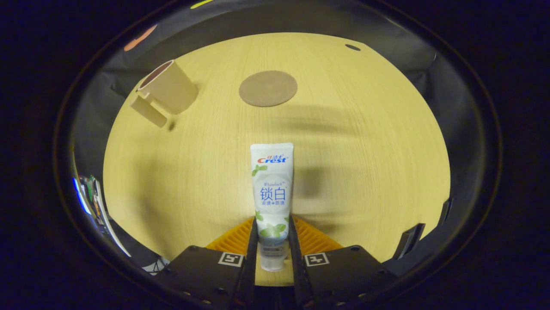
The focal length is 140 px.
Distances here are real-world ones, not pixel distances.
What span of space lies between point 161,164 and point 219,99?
0.521 ft

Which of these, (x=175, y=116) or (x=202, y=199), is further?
(x=175, y=116)

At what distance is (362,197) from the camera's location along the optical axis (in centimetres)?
14.6

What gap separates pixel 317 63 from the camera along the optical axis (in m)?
0.203

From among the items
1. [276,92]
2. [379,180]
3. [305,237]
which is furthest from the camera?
[276,92]

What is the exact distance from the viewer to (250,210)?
151 mm

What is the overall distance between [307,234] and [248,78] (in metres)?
0.262

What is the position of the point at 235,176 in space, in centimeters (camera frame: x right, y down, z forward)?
(-4.9, 2.4, 16.4)

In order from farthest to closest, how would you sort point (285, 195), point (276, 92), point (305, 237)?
1. point (276, 92)
2. point (285, 195)
3. point (305, 237)

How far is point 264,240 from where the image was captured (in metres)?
0.113

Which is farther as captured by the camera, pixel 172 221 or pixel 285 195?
pixel 172 221

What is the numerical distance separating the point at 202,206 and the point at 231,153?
0.298 feet

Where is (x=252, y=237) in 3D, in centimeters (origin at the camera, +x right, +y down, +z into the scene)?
(-1.9, 7.4, 9.6)

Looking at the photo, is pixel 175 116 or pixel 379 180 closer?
pixel 379 180

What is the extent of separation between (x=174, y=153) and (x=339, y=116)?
259mm

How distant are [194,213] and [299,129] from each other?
0.193 meters

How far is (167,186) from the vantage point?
0.549ft

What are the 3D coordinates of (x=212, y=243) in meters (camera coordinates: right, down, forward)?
(-0.048, 0.073, 0.079)

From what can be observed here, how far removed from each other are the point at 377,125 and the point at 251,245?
0.782 ft

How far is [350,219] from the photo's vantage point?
0.456 ft

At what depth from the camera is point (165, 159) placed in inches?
6.97

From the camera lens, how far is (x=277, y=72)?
19.8cm

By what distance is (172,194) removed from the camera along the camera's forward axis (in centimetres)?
16.4
